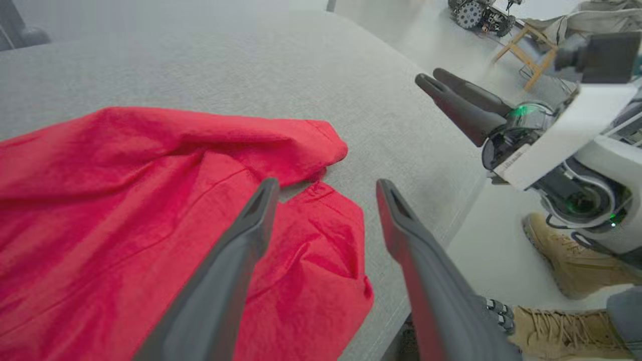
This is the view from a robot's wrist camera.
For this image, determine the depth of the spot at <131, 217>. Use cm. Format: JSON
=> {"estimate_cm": 16.2}
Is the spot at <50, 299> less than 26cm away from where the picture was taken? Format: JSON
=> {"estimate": true}
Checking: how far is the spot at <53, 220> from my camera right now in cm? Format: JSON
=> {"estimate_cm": 15.0}
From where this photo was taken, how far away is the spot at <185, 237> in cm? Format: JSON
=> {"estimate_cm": 16.5}
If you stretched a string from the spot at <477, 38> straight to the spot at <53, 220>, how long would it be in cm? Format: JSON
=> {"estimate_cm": 298.7}
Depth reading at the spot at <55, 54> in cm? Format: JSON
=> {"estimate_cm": 25.5}
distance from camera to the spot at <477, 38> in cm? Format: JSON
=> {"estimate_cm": 226.6}
